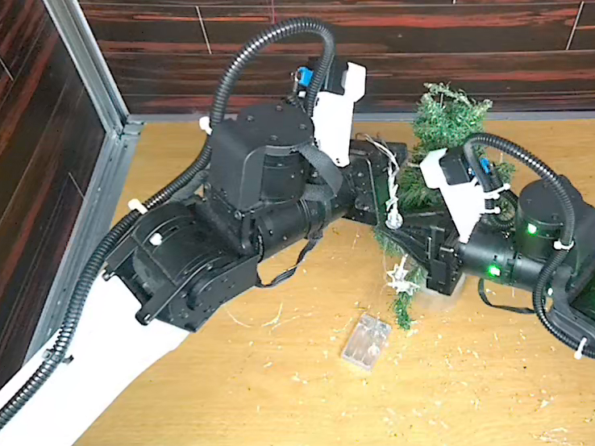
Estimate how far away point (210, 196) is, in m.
0.441
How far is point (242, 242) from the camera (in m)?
0.434
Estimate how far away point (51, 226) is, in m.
1.026
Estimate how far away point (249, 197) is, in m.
0.416
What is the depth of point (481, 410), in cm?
85.8
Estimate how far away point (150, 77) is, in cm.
119.7
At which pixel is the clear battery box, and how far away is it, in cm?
(367, 340), 91.2 cm
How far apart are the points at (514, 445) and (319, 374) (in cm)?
29.8
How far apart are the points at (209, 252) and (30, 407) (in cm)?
14.9
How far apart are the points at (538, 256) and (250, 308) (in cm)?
56.1
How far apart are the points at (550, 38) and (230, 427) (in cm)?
85.0
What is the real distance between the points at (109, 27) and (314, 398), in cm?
74.3
